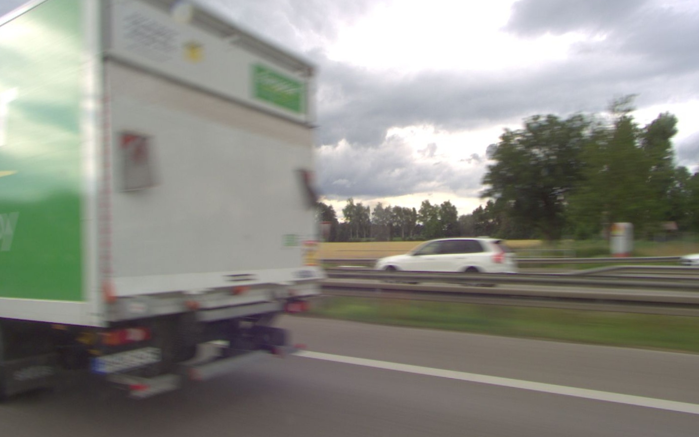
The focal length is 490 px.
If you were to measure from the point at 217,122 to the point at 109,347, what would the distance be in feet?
8.34

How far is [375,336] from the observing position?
26.7ft

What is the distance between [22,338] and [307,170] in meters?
3.15

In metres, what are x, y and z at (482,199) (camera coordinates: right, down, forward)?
(15.03, -2.01, 54.62)

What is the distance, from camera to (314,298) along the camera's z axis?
389cm

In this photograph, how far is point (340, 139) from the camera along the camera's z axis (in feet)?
14.3

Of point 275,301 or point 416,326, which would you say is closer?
point 275,301

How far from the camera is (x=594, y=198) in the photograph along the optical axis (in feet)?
127

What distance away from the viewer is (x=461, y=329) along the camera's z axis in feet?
28.1

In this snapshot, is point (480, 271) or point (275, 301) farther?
point (480, 271)

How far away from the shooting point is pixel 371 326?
9.23m

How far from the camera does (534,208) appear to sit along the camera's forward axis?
5137 centimetres

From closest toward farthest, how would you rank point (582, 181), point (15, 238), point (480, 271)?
point (15, 238)
point (480, 271)
point (582, 181)

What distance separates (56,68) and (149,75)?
1188 millimetres

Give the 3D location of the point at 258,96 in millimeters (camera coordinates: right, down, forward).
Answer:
(-612, -790, 3357)

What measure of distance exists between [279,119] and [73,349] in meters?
2.53

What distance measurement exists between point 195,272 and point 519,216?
6147cm

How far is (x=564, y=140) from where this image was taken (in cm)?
4846

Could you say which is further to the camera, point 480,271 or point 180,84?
point 480,271

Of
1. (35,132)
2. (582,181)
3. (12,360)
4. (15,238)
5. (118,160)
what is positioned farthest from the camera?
(582,181)

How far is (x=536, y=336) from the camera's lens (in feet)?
26.0

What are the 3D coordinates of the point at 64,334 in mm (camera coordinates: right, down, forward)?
(-2345, 927, 4025)

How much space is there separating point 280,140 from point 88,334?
2.31 metres
